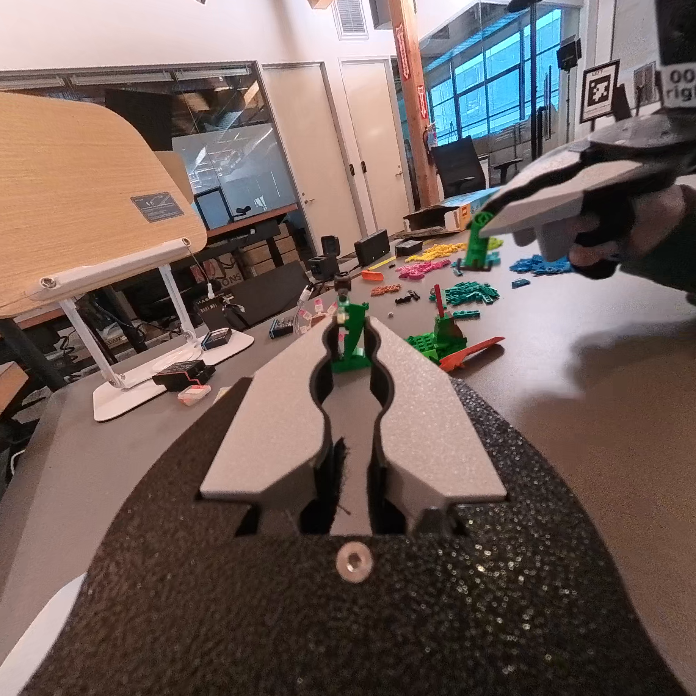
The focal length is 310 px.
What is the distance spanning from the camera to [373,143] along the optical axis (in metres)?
4.709

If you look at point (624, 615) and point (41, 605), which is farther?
point (41, 605)

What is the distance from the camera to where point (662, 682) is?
0.041m

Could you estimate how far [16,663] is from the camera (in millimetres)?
146

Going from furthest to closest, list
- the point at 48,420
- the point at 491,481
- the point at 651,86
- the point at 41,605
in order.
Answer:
the point at 651,86 → the point at 48,420 → the point at 41,605 → the point at 491,481

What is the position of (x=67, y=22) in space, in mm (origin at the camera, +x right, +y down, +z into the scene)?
(-2366, -2747, 2620)

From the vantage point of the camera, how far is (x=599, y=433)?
0.595ft

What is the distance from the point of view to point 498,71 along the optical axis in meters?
4.768

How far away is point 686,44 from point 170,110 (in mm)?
1745

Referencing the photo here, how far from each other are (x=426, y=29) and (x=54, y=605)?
237.60 inches

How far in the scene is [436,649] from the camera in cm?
4.1

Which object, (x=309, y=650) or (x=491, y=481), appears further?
(x=491, y=481)

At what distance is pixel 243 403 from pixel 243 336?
461 mm

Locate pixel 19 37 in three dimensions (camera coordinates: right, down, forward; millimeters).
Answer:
(-2628, -2482, 2487)

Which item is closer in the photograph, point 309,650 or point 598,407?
point 309,650

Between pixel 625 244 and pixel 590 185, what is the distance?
2.87 inches

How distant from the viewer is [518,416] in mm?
211

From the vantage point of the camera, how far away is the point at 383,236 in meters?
0.784

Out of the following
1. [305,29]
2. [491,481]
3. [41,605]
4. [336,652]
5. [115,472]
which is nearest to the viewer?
[336,652]

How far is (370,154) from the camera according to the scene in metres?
4.722

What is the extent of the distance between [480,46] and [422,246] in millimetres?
6238

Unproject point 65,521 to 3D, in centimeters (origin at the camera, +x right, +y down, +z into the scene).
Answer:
(-22.3, 13.7, 24.2)

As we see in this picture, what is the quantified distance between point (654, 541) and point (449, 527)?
0.140 meters
